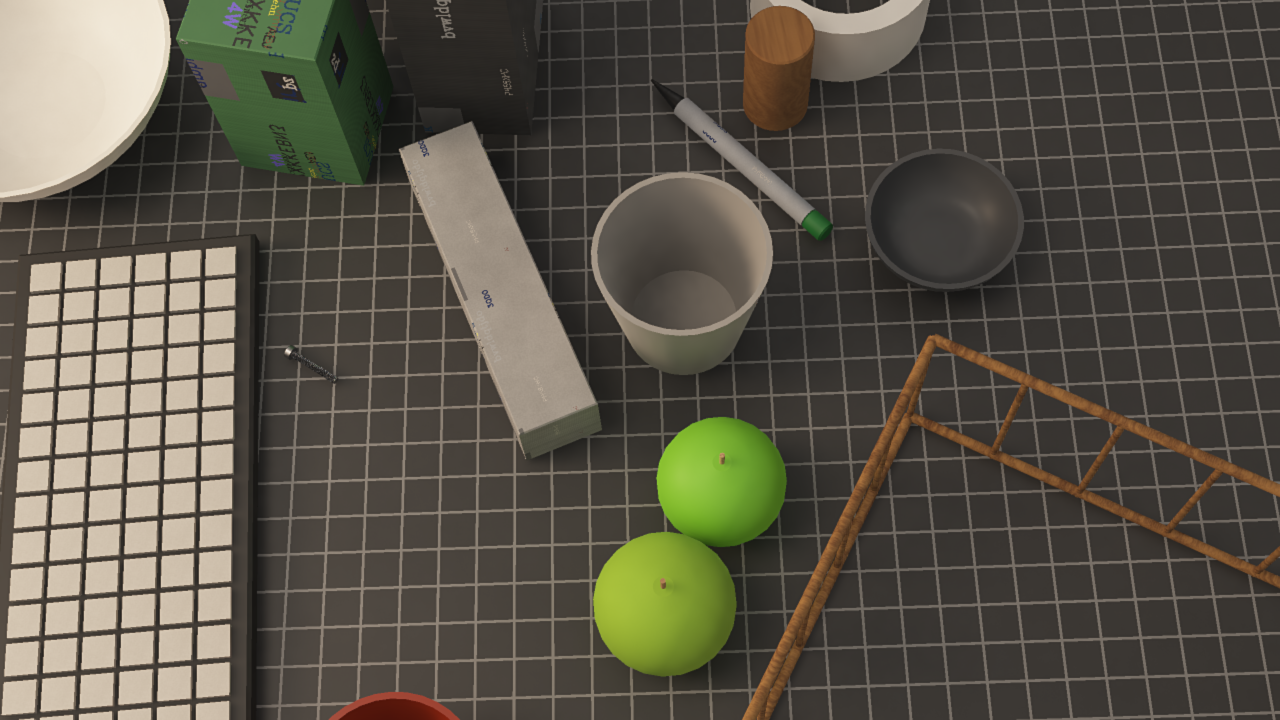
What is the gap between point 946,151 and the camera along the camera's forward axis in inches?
35.54

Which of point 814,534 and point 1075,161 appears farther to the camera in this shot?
point 1075,161

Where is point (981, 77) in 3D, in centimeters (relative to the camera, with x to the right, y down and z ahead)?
(19.4, -16.0, 95.3)

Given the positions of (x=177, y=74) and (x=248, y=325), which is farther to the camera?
(x=177, y=74)

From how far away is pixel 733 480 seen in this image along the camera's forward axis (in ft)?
2.637

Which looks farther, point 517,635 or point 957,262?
point 957,262

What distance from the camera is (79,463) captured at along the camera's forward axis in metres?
0.863

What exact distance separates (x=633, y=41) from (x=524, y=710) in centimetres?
38.9

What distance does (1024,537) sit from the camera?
0.848 meters

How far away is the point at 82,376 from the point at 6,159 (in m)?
0.154

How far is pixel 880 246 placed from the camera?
895 millimetres

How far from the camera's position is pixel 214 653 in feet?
2.698

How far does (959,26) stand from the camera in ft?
3.170

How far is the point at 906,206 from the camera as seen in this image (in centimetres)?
91.6

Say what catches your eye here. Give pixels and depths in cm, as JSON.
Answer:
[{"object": "cylinder", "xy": [777, 67], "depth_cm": 88.3}, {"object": "cup", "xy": [682, 268], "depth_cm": 90.6}]

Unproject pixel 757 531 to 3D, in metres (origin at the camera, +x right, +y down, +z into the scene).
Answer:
(0.057, 0.084, 0.819)

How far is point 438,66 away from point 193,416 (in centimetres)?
22.4

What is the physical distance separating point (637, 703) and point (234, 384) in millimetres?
269
